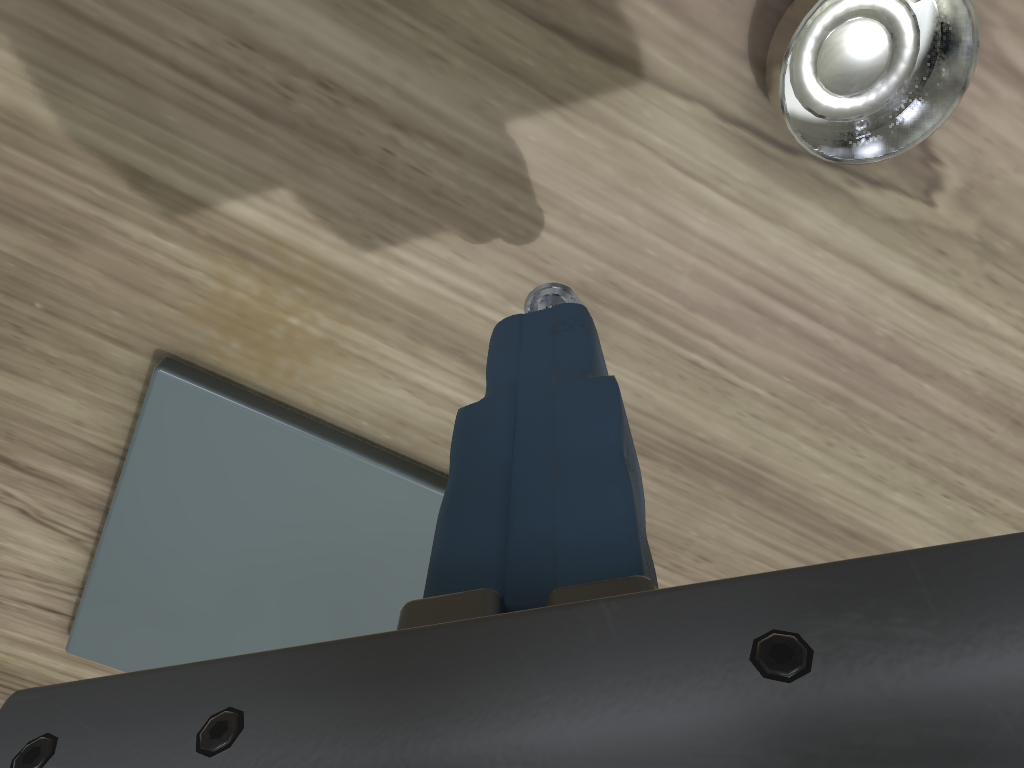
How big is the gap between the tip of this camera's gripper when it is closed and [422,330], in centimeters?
6.0

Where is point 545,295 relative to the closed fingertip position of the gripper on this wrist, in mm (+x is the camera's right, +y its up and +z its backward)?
(-1, 13, -11)

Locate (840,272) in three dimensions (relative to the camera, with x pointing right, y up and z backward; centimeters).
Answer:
(8.4, 2.8, -18.9)

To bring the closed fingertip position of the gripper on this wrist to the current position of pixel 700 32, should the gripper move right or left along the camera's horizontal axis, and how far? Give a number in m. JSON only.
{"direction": "right", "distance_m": 0.033}

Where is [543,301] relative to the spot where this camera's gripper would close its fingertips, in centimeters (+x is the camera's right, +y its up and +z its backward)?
(-0.1, 1.1, -1.2)

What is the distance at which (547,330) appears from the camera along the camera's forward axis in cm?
14.0

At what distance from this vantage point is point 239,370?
0.21 meters

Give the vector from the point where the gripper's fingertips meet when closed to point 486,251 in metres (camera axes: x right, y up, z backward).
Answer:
(-0.015, 0.027, -0.036)

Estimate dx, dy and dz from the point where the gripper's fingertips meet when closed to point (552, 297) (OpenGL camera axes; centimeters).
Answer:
(0.1, 1.2, -1.1)

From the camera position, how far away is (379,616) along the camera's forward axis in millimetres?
261

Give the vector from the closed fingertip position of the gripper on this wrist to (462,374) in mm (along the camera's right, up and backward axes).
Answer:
(-22, -4, -57)

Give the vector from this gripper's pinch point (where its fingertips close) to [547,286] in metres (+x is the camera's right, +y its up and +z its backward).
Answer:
(0.000, 0.014, -0.009)

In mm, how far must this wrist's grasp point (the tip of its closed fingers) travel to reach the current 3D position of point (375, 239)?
63

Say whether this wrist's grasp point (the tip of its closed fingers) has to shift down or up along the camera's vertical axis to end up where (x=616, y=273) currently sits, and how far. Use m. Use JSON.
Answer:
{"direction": "up", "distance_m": 0.021}

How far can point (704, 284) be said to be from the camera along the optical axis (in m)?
0.19

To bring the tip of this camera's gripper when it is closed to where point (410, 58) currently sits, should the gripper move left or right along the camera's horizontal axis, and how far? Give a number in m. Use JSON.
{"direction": "left", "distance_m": 0.031}

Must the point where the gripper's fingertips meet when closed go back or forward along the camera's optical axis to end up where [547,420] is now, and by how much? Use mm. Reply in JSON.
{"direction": "back", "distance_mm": 38}
